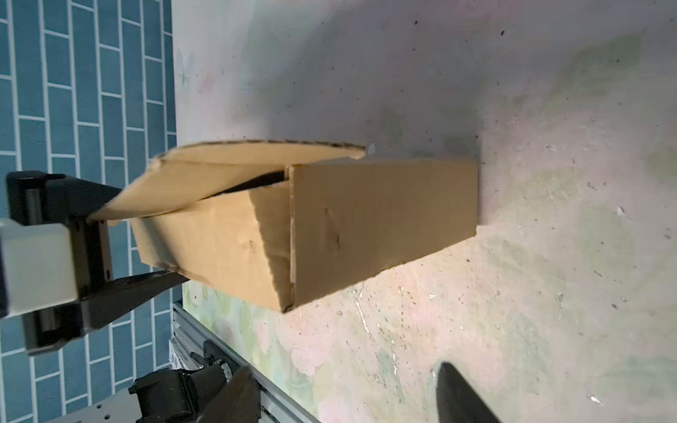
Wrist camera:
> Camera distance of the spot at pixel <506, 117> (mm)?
About 213 millimeters from the camera.
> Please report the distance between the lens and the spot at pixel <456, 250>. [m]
That's 0.245 meters.
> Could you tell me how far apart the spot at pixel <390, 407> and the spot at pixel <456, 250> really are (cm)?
They're about 16.5 centimeters apart.
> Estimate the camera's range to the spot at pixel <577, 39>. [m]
Close to 0.183 meters.
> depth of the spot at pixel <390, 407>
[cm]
The spot at pixel <390, 407> sits about 30.3 centimeters away.
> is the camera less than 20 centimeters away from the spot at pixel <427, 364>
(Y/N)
N
